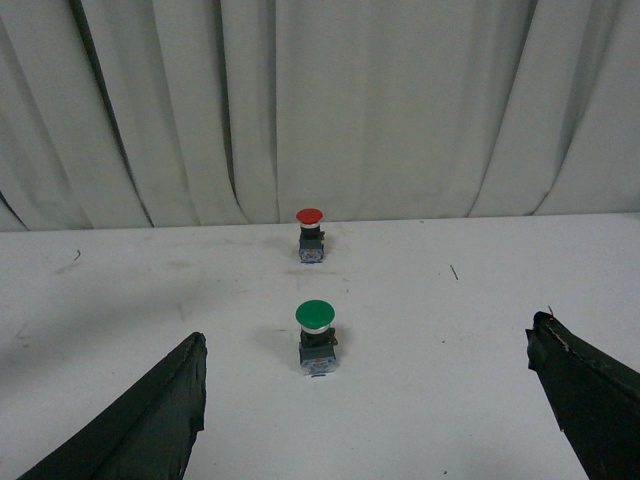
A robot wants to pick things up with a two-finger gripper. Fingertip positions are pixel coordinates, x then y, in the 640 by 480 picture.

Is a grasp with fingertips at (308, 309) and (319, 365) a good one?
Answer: Yes

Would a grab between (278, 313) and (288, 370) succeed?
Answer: No

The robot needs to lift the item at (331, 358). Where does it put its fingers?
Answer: [[287, 336], [344, 333]]

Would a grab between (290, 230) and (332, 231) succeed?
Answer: Yes

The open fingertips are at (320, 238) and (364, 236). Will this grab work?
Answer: No

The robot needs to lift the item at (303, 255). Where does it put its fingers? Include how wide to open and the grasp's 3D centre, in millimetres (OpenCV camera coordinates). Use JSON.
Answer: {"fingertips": [[287, 237], [333, 228]], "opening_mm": 71, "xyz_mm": [-14, -18, 587]}

